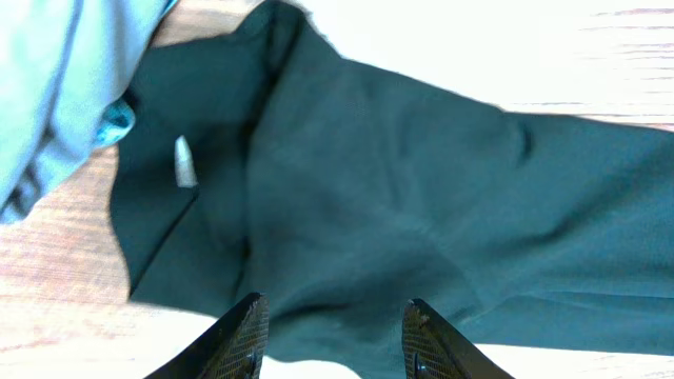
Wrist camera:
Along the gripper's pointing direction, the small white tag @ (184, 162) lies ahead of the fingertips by 0.12 m.
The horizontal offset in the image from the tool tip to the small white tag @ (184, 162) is 0.09 m to the left.
